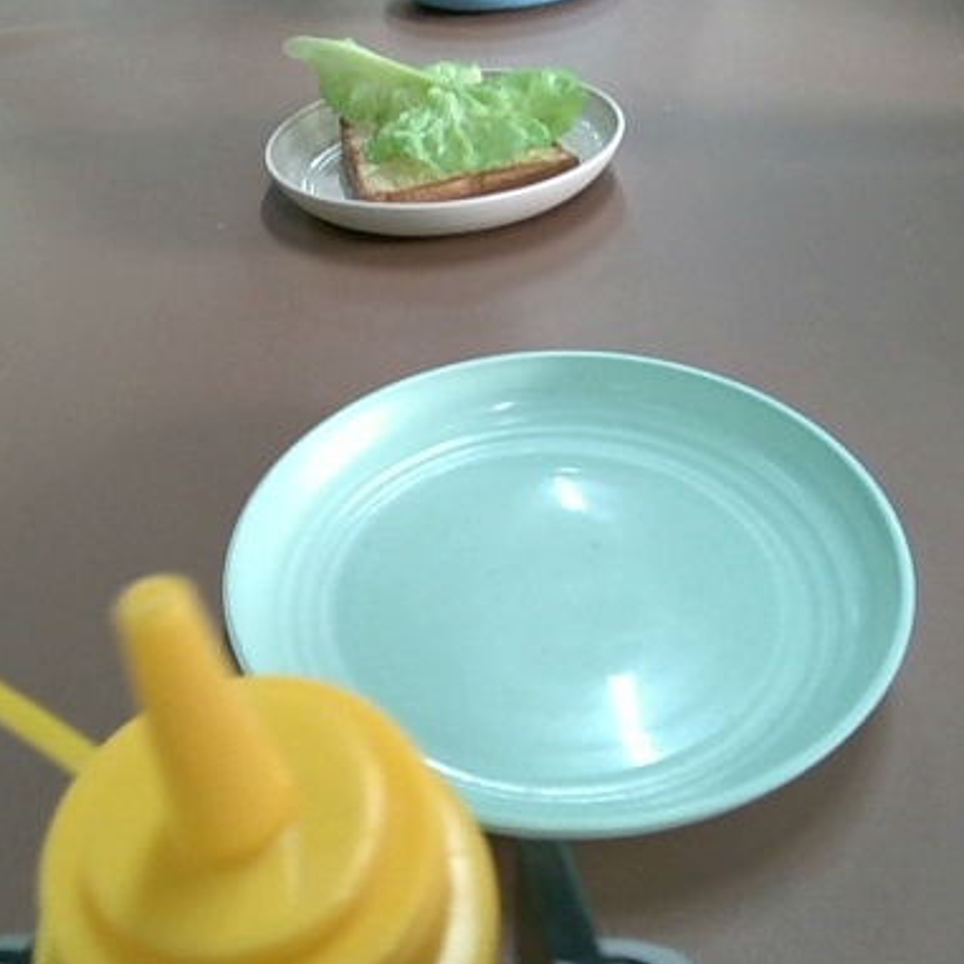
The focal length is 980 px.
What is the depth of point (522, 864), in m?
0.14
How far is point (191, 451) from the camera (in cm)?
39.0
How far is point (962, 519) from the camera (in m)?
0.32
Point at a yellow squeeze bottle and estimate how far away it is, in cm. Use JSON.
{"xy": [266, 947], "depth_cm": 8.1}
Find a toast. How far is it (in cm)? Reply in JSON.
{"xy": [403, 180], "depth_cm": 49.8}
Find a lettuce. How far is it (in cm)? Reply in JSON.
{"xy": [446, 117], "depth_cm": 51.1}
